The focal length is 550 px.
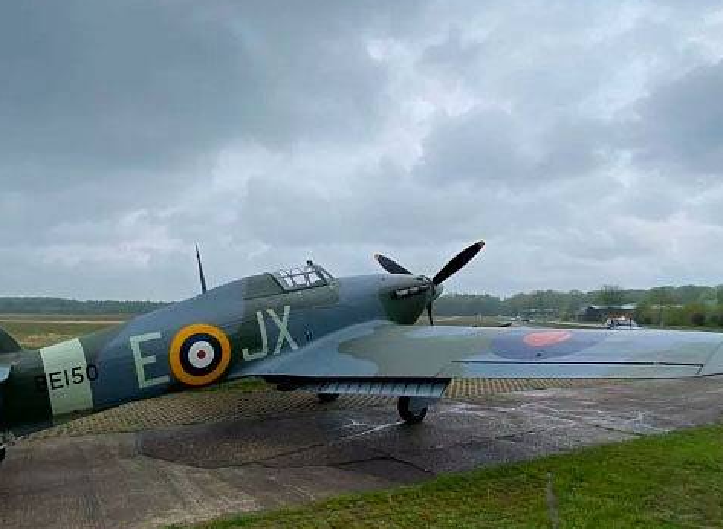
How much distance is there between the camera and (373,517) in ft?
17.3

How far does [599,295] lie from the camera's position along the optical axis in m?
71.8

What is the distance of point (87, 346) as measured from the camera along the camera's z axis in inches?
287

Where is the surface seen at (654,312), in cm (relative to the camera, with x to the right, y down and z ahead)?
(2591, 467, 5196)

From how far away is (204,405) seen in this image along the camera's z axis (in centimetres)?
1139

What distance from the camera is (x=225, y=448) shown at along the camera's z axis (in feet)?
26.4

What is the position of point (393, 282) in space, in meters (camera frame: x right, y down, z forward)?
(0.59, 0.41, 11.04)

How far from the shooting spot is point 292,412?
10.7 meters

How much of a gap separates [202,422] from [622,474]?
22.5 ft

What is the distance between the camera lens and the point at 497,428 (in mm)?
9432

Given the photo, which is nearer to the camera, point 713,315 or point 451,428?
point 451,428

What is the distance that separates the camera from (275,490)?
6223 millimetres

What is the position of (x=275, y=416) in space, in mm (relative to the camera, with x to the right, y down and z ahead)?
(-1689, 2994, 10320)

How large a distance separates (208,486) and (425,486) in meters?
2.59

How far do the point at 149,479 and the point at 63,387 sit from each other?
170cm

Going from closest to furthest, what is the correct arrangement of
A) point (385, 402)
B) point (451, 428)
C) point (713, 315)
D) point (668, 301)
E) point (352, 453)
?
point (352, 453) < point (451, 428) < point (385, 402) < point (713, 315) < point (668, 301)

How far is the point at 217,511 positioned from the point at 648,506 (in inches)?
174

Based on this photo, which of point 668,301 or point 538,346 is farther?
point 668,301

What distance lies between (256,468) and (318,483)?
3.56ft

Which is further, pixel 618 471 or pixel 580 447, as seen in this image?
pixel 580 447

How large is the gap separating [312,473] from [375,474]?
2.65 feet

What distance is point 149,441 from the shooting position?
8509mm

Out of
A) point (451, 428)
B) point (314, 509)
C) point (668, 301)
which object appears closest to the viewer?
point (314, 509)
